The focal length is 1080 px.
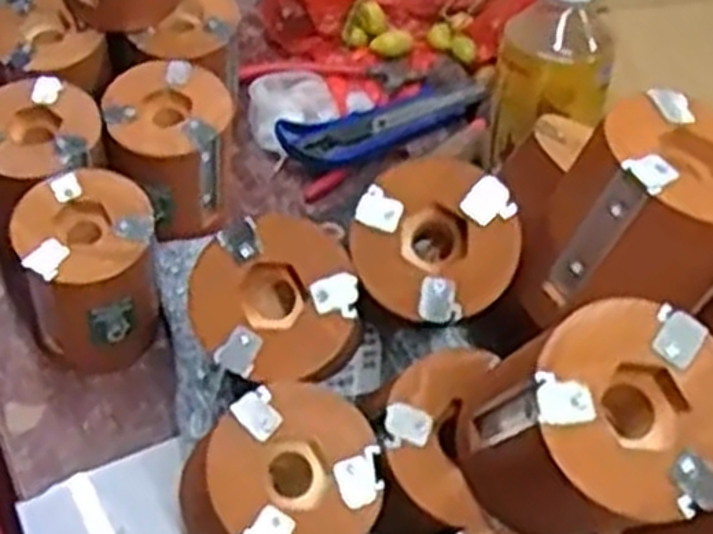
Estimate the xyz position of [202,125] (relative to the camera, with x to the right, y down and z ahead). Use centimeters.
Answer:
(-9.2, -8.4, 63.8)

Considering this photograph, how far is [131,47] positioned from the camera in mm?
684

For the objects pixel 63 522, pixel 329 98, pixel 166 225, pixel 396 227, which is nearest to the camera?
pixel 396 227

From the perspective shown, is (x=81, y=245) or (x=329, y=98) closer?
(x=81, y=245)

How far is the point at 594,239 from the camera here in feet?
1.613

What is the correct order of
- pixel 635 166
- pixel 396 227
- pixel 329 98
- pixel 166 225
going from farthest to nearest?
pixel 329 98, pixel 166 225, pixel 396 227, pixel 635 166

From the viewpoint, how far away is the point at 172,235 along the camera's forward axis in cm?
68.1

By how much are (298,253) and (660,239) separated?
0.521ft

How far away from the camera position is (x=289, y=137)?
73.5 cm

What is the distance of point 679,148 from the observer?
488 millimetres

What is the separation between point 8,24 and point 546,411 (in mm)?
456

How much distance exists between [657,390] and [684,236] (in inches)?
3.16

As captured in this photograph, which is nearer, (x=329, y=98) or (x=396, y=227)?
(x=396, y=227)

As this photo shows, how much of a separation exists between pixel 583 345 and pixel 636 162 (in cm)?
9.4

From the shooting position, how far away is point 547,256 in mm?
518

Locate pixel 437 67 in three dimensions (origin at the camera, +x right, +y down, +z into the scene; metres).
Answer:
(0.058, -0.146, 0.799)

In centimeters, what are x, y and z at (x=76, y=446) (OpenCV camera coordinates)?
(-16.2, 10.4, 61.9)

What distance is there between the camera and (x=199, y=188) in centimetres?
66.1

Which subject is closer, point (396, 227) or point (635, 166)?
point (635, 166)

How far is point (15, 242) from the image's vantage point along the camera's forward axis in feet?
1.924

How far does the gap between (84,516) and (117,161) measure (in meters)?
0.202

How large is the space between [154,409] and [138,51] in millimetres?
230

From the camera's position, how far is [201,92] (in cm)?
65.4
